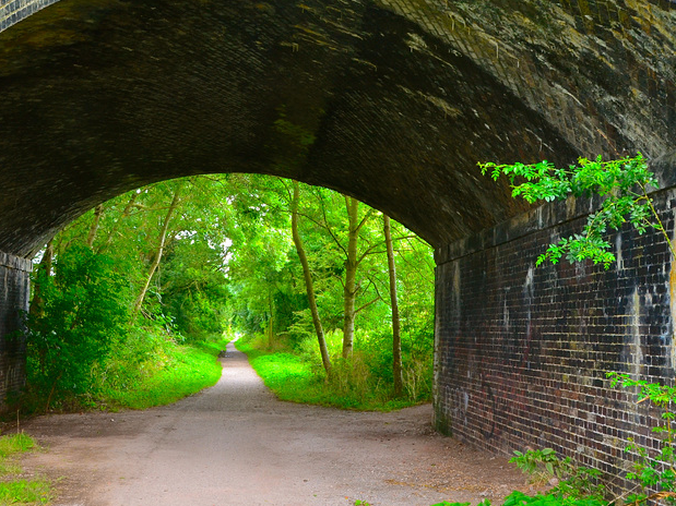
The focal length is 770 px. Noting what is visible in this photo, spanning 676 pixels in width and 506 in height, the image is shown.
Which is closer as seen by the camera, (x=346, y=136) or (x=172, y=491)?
(x=172, y=491)

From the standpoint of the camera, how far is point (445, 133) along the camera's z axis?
8.92m

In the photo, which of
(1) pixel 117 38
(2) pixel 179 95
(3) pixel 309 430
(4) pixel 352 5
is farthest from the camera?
(3) pixel 309 430

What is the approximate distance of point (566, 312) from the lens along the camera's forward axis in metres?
7.77

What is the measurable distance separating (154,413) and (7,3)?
32.7 ft

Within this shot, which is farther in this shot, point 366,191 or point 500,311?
point 366,191

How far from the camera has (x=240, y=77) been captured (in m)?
9.49

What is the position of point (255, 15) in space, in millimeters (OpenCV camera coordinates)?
(-828, -2368, 7724)

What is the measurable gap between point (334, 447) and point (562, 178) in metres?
6.87

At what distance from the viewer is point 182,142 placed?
41.2 feet

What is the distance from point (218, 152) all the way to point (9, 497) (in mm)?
7423

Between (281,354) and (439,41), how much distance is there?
1356 inches

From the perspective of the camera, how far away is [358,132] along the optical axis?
1054 centimetres

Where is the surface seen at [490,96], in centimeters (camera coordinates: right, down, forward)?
(145, -149, 737)

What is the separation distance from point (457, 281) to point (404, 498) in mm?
4856

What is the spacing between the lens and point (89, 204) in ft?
50.2

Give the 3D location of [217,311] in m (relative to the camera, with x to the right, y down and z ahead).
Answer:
(-6.84, 3.33, 43.83)

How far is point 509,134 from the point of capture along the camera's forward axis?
783 cm

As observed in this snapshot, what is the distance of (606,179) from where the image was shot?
5259 mm

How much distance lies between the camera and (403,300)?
2062 centimetres

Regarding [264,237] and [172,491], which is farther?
[264,237]

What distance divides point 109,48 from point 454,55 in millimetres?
3958

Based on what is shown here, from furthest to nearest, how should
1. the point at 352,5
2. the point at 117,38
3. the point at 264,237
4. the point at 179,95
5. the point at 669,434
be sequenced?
the point at 264,237 > the point at 179,95 > the point at 117,38 > the point at 352,5 > the point at 669,434
